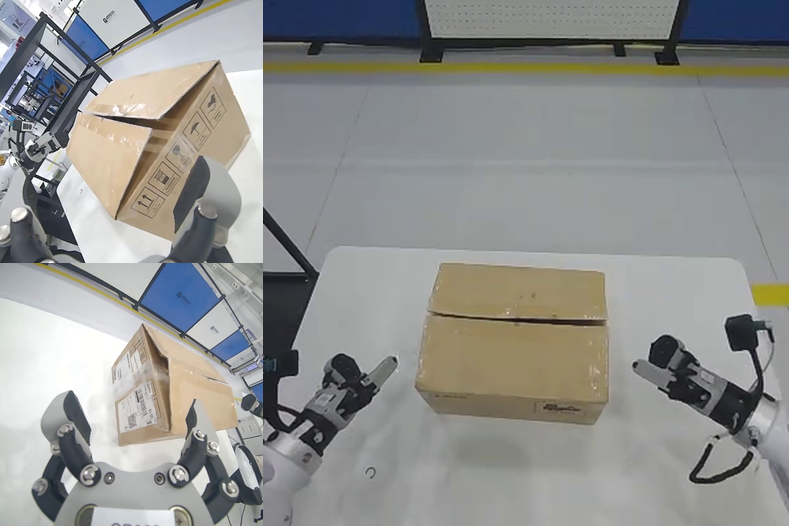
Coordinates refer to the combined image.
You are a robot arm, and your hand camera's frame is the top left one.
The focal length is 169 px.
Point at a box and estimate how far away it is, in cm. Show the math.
Position in the image: (157, 134)
Edges: (103, 206), (217, 60)
Span in pixels = sqrt((217 - 103)^2 + (206 - 60)^2) = 185 px
True span ≈ 24.3 cm
Distance from the camera = focal length * true span / span in pixels = 169 * 24.3 / 185 = 22.2 cm
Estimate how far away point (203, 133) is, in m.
0.225
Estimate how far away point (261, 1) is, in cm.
134.7
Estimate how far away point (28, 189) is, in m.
0.099
